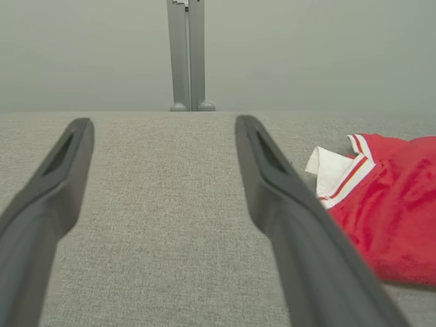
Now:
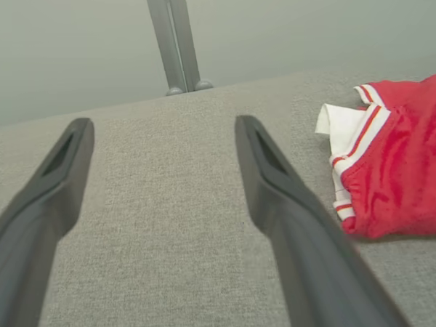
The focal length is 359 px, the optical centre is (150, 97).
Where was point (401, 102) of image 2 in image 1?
[387, 157]
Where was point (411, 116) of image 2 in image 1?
[393, 171]
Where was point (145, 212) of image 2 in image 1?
[139, 217]
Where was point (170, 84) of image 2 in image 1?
[175, 100]
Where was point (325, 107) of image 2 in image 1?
[318, 150]
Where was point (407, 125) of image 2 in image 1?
[388, 178]
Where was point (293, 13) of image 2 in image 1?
[303, 53]
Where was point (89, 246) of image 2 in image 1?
[83, 238]
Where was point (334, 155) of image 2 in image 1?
[318, 195]
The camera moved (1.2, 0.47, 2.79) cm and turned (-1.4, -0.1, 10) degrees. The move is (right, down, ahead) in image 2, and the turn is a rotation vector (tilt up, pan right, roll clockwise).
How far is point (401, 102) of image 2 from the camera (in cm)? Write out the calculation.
Match in image 1: (387, 157)
Lens distortion: small
Without the rotation = (387, 157) rotated by (1.4, 0.1, -10) degrees = (393, 106)
Disparity in x = 393 - 401 = -8 px, too small to triangulate
Depth by eye ≈ 31.0 cm
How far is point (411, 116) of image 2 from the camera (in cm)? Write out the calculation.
Match in image 1: (393, 171)
Lens distortion: small
Without the rotation = (393, 171) rotated by (1.4, 0.1, -10) degrees = (401, 119)
Disparity in x = 401 - 411 = -10 px
Pixels from centre = 401 - 150 = 251 px
Depth = (focal length × move right - pixels from centre × move ahead) / disparity = (359 × 1.2 - 251 × 2.79) / (-10) = (430.8 - 700.29) / (-10) = -269.49 / (-10) = 26.9 cm
